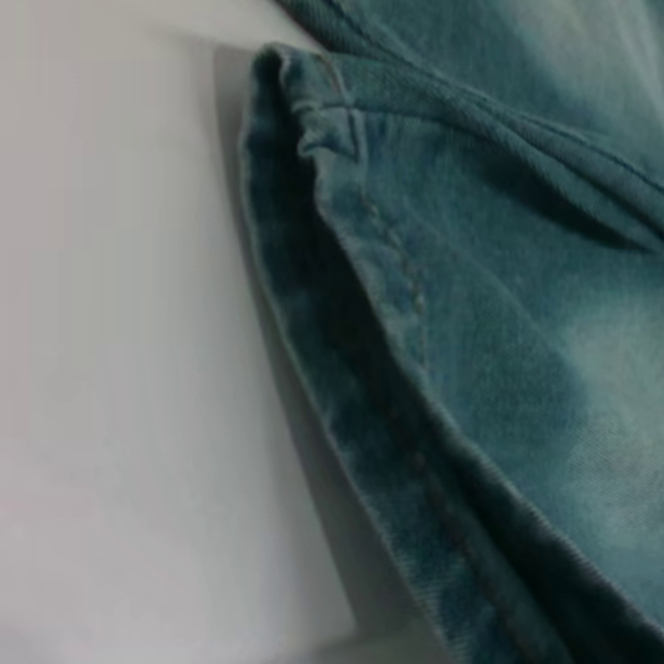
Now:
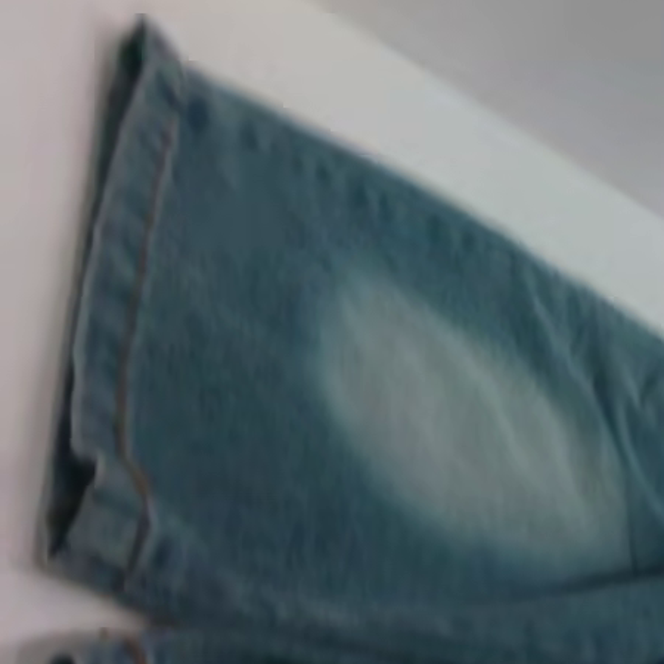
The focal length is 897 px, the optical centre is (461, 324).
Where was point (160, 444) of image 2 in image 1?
out of view
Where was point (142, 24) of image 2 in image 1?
out of view
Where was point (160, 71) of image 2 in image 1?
out of view
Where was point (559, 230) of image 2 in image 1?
out of view
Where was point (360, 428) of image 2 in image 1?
out of view
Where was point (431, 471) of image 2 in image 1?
[547, 16]
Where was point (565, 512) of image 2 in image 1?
[654, 105]
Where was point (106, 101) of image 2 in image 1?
out of view
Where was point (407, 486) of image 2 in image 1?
[527, 20]
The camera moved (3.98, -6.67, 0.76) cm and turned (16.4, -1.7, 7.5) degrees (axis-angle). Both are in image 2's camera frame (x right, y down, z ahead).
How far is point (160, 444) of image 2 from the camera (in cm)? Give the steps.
Same point in image 1: out of view, so can't triangulate
Depth ~ 22.4 cm
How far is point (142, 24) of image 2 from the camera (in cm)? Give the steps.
Same point in image 1: out of view, so can't triangulate
Depth ~ 30.3 cm
